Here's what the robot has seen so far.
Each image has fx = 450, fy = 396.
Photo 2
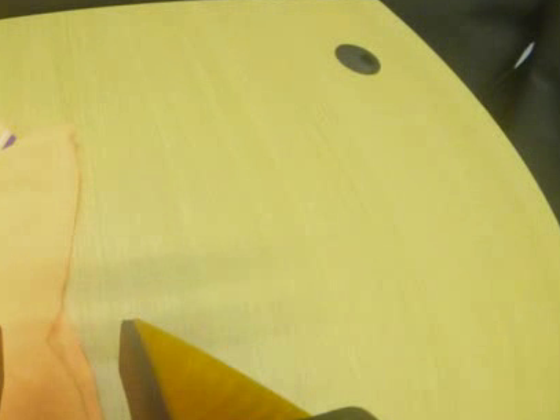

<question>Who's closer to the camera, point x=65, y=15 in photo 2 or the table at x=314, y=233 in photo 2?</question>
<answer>The table at x=314, y=233 in photo 2, it seems.</answer>
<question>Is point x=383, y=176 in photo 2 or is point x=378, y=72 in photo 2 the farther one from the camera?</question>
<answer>Point x=378, y=72 in photo 2, by depth.</answer>
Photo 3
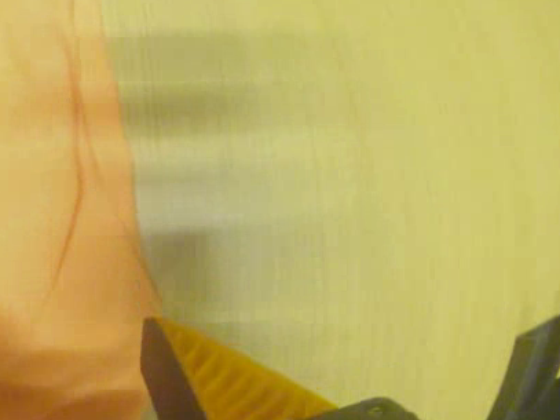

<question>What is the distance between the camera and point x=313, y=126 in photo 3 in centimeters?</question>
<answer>It's 19.5cm away.</answer>
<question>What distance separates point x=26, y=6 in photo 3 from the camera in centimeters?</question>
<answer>Its depth is about 15.6cm.</answer>
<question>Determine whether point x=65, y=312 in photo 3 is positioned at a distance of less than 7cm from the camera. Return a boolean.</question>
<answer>false</answer>
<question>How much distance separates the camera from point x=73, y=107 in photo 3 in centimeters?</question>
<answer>Looks like 16.0cm.</answer>
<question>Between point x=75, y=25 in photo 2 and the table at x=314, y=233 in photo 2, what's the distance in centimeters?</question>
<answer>Roughly 37.5cm in a straight line.</answer>
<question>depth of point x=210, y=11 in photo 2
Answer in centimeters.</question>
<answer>I'd estimate 49.4cm.</answer>
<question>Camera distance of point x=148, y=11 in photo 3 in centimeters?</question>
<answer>Point x=148, y=11 in photo 3 sits about 18.1cm away.</answer>
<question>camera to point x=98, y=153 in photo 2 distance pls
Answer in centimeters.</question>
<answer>Roughly 32.9cm from the viewpoint.</answer>
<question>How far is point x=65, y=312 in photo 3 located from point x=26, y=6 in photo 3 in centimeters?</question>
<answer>About 15.7cm, straight-line.</answer>
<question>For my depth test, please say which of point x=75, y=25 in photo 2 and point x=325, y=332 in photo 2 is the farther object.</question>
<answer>Point x=75, y=25 in photo 2 is deeper.</answer>
